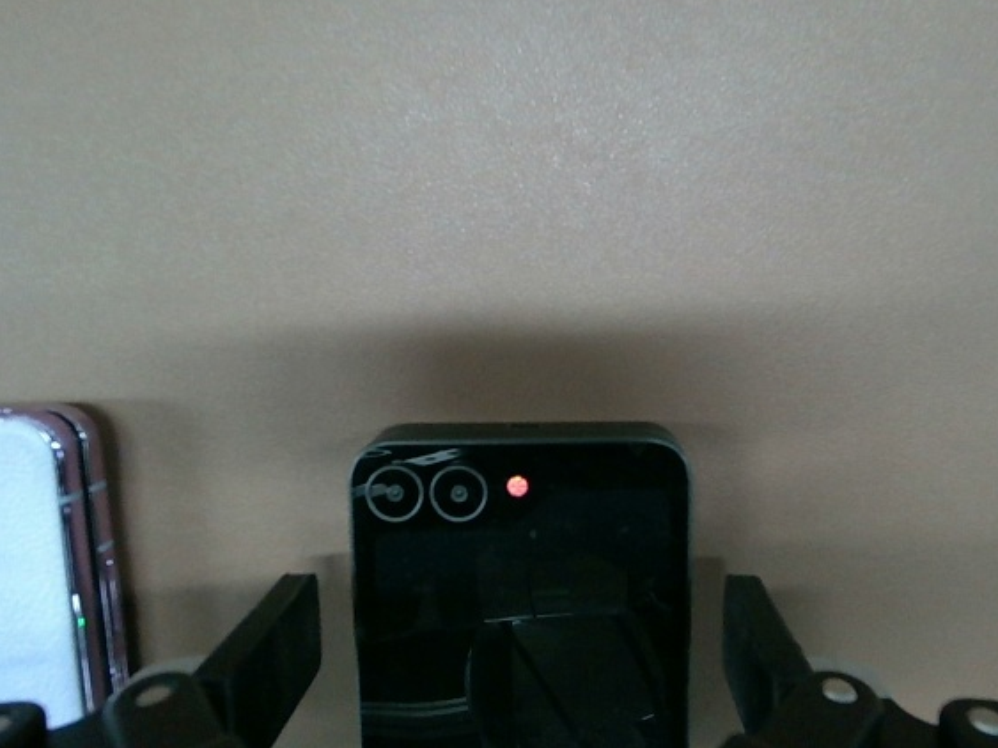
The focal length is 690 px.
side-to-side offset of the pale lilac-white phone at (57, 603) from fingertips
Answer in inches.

It comes to 3.7 inches to the left.

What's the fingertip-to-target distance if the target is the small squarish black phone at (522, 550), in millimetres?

The gap is 30 millimetres.

